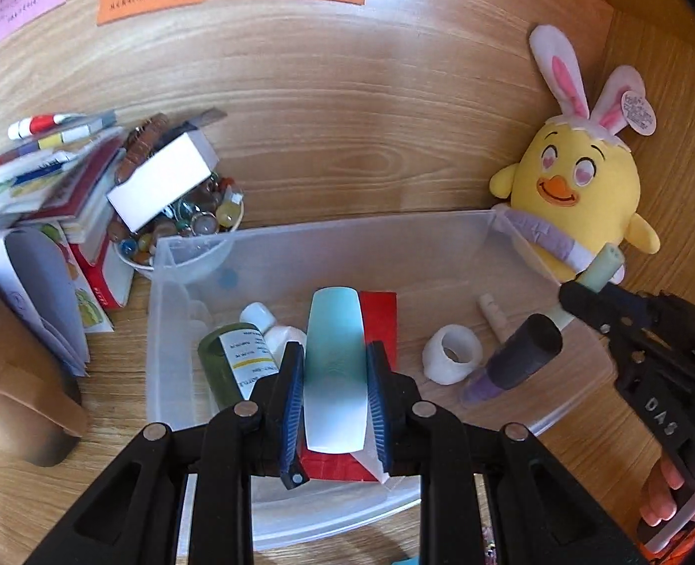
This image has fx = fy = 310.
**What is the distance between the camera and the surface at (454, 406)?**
7.7 in

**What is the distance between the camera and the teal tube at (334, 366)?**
4.4 in

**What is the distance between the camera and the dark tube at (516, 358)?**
5.5 in

